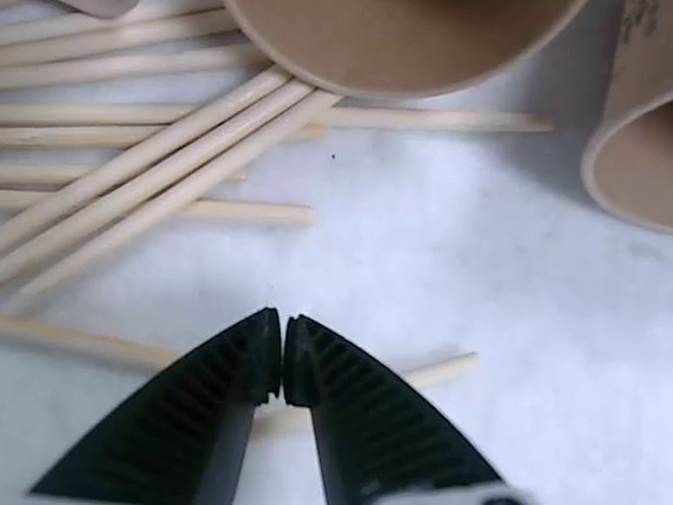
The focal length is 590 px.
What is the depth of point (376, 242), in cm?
15.2
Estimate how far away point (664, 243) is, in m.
0.157
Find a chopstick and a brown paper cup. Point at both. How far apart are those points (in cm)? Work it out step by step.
Chopstick: pixel (107, 68), depth ≈ 15.4 cm
Brown paper cup: pixel (363, 18), depth ≈ 14.8 cm
Offset in the image plane ≈ 6.7 cm
Depth offset = 15.4 - 14.8 = 0.6 cm
Total distance = √(offset in the image plane² + depth offset²) = √(6.7² + 0.6²) = 6.7 cm
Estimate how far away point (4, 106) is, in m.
0.152
